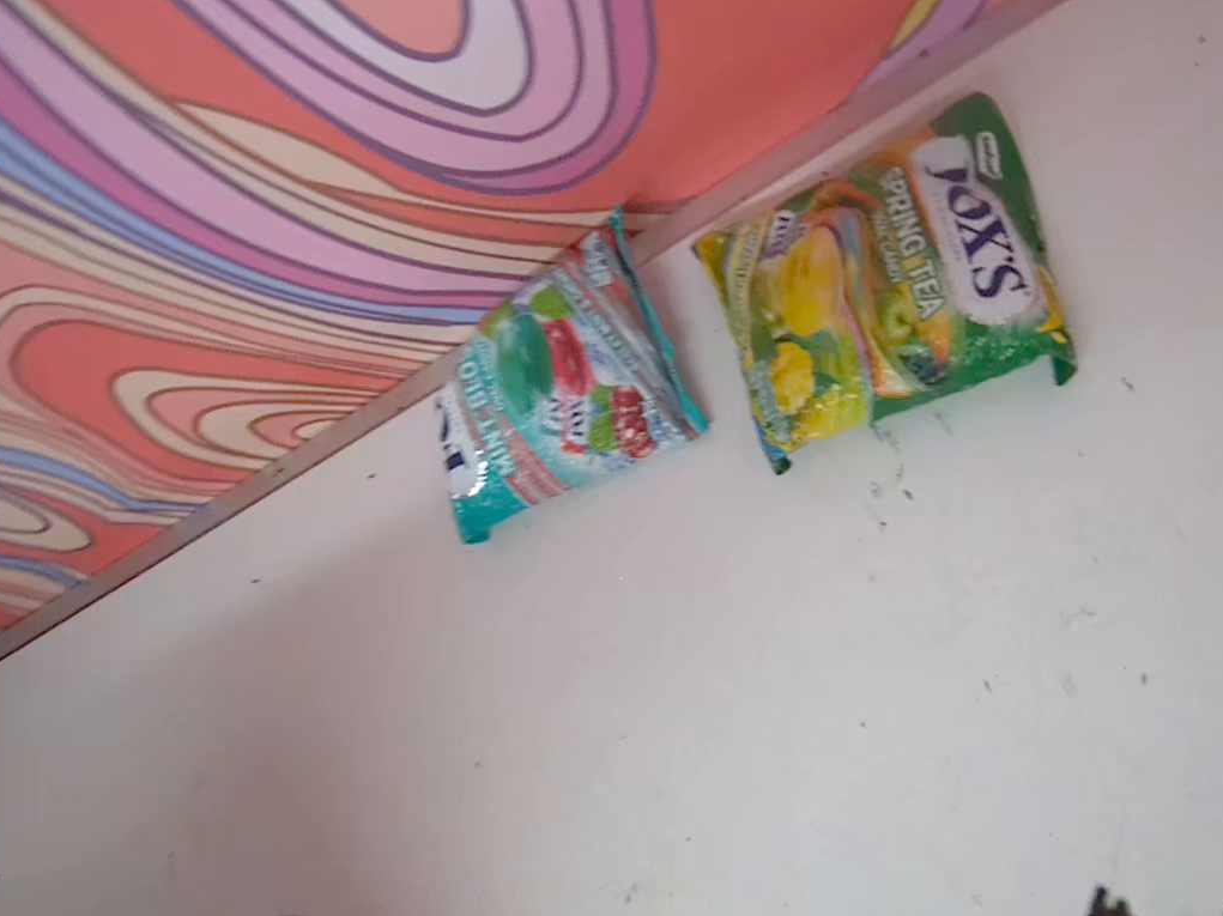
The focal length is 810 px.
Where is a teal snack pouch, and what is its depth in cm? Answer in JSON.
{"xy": [569, 399], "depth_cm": 41.9}
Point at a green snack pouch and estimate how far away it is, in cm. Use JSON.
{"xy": [889, 299], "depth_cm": 34.5}
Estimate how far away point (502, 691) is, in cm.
42.9
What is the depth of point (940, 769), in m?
0.325
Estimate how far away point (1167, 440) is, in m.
0.320
